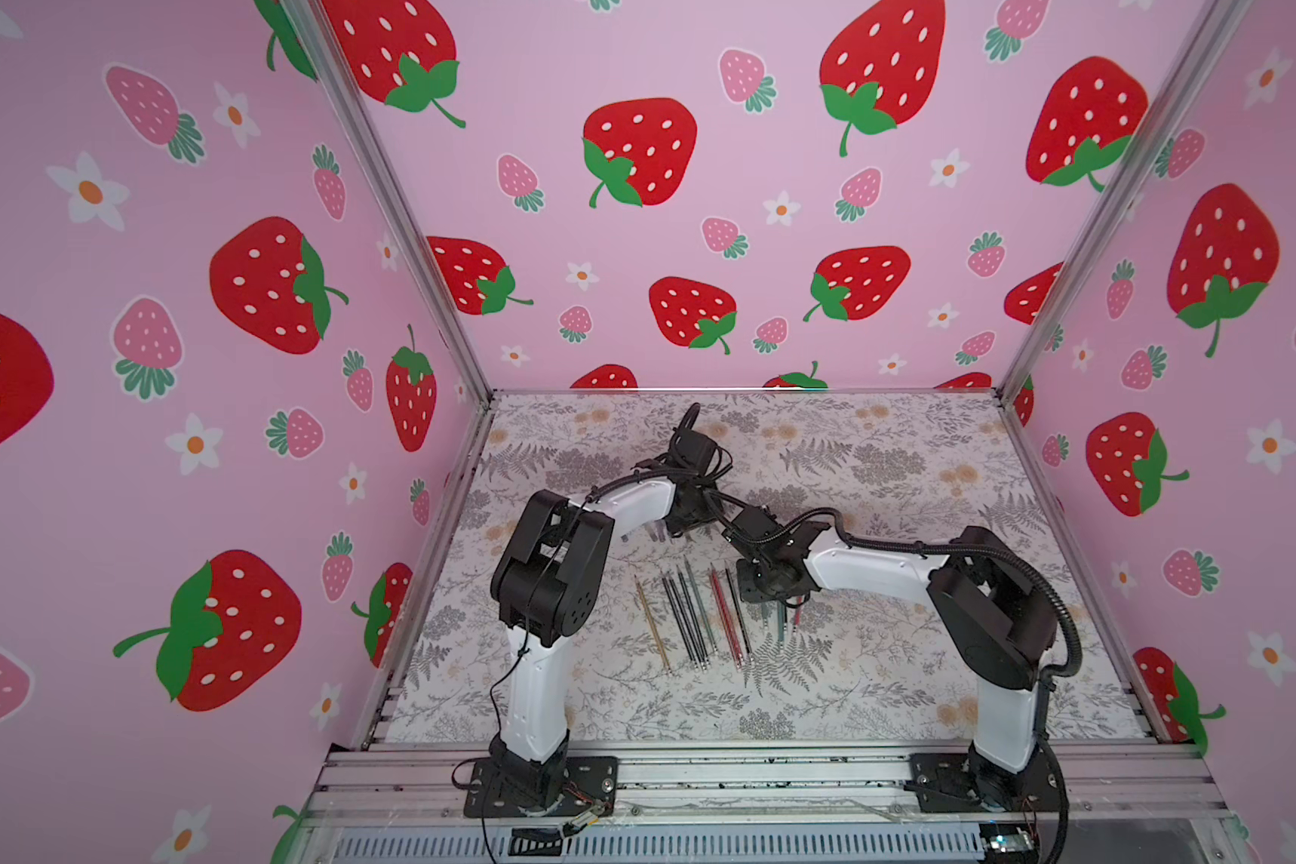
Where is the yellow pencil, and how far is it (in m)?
(642, 593), 0.941 m
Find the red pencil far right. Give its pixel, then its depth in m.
(733, 639), 0.887 m
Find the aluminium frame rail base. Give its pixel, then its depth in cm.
(378, 801), 75.8 cm
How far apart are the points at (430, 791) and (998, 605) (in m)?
0.78
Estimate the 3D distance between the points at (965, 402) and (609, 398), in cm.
79.5
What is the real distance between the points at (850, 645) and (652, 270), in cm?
75.7
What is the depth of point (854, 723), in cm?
80.8
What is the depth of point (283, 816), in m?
0.70
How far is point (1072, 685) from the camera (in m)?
0.84
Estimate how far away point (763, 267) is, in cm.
104.7
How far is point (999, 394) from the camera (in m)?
1.27
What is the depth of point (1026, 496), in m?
1.07
